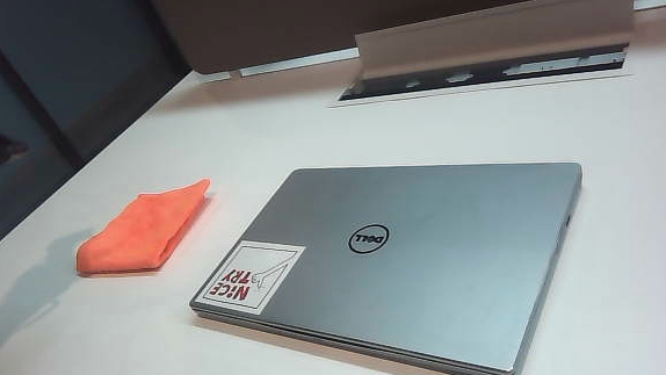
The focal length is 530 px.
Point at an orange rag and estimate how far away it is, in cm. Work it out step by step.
Pixel: (140, 238)
Opposite edges: (102, 272), (208, 178)
Apparent size = √((208 − 102)² + (272 − 178)²) = 142 px
Physical size ≈ 18.7 cm
Distance = focal length × physical size ÷ apparent size = 530 × 18.7 ÷ 142 = 69.8 cm
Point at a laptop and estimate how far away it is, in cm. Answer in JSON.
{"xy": [414, 265], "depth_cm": 45.4}
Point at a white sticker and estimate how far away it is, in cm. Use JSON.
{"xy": [257, 267], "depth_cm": 54.3}
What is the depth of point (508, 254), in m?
0.422
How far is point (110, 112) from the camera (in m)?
3.367
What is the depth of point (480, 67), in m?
0.707
